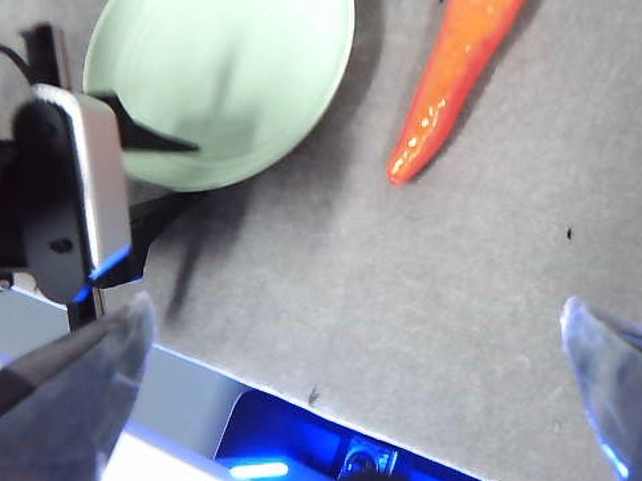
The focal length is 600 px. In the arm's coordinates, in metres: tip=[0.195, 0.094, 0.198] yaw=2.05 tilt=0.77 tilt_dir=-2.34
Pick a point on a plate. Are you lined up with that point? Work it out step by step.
Plate: at (222, 41)
Spot straight below the gripper: (472, 375)
Gap right in the picture ~ -0.158 m
Gap up in the picture ~ 0.224 m
Picture right, in the arm's axes = (cos(yaw), sin(yaw)) = (cos(2.05), sin(2.05)) = (-0.461, 0.887)
Picture up, in the arm's axes = (-sin(yaw), cos(yaw)) = (-0.887, -0.461)
Move = gap right * picture right + gap up * picture up = -0.158 * (-0.461, 0.887) + 0.224 * (-0.887, -0.461) = (-0.126, -0.243) m
Goal = tip + move = (0.195, 0.094) + (-0.126, -0.243) = (0.069, -0.149) m
Length of the move = sqrt((-0.126)**2 + (-0.243)**2) = 0.274 m
Lined up (within 0.02 m)? 0.274 >= 0.02, so no
